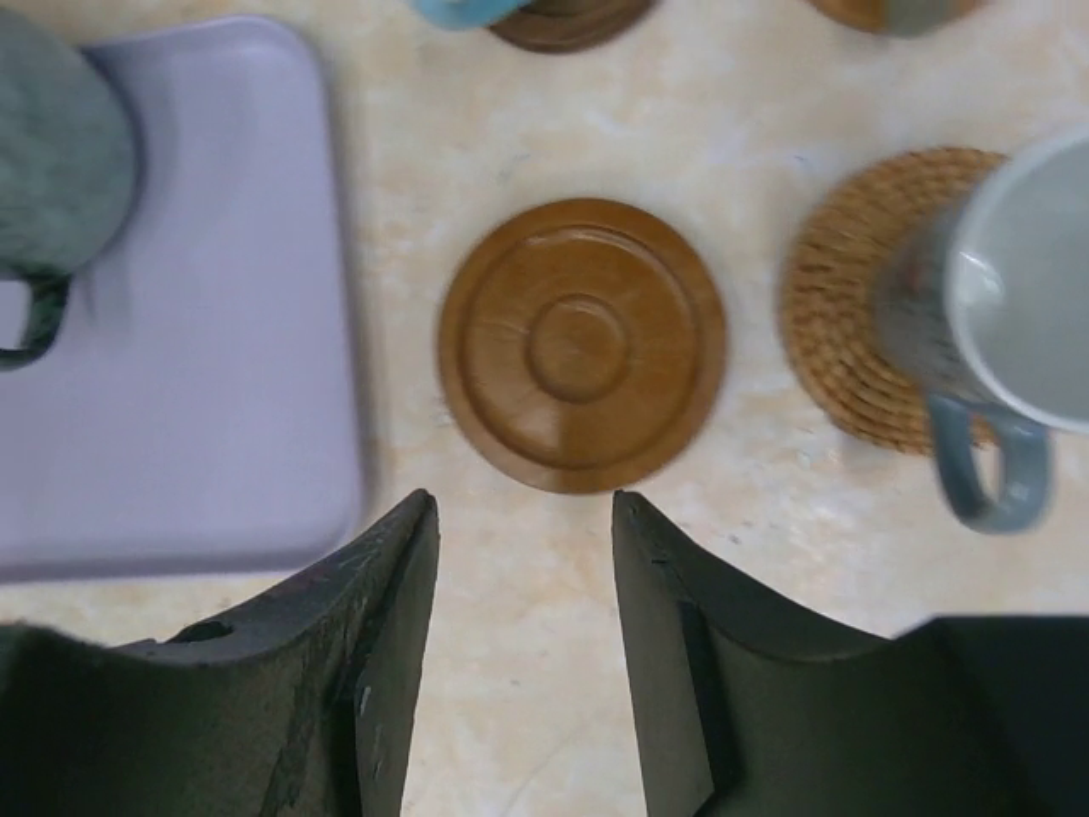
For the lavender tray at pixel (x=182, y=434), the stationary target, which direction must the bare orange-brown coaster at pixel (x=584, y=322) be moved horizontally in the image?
Left
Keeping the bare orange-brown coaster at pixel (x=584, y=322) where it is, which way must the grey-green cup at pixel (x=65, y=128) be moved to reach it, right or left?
Right
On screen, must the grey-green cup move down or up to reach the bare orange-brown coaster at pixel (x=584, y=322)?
Down
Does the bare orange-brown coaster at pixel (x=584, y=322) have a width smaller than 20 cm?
Yep
